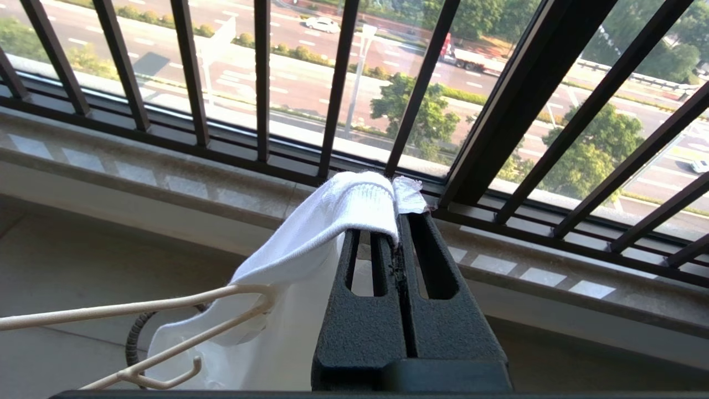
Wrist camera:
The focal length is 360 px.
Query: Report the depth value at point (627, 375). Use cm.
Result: 91.6 cm
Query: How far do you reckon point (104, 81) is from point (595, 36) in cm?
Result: 90.0 cm
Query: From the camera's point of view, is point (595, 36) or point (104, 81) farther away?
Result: Point (104, 81)
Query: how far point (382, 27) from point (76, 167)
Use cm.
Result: 66.7 cm
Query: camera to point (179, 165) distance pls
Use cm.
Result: 76.9 cm
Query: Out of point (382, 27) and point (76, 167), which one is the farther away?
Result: Point (76, 167)
